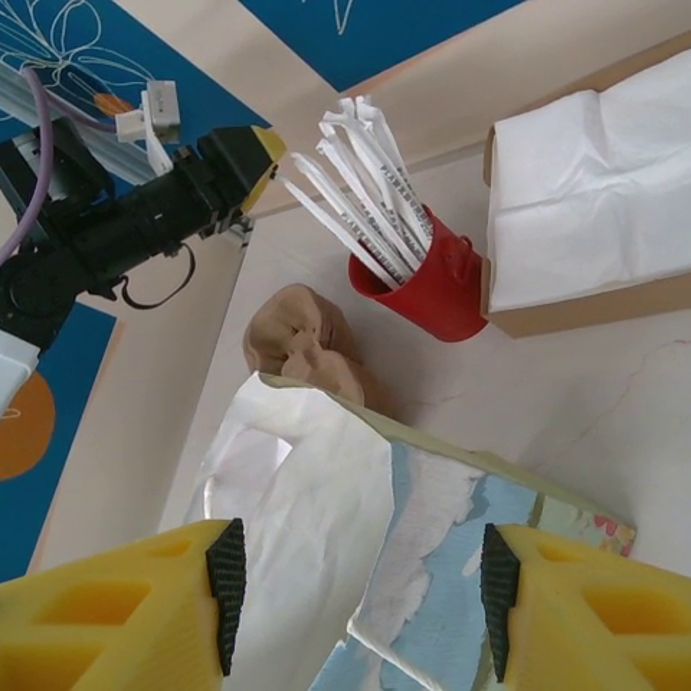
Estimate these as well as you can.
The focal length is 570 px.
Input: Which way is the white napkin at <625, 186>, left or right of the gripper jaws? Return JSON.
Output: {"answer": "right"}
Input: remaining gripper advance to the white napkin at <625, 186>, in meters? Return JSON.
Output: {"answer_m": 0.386}
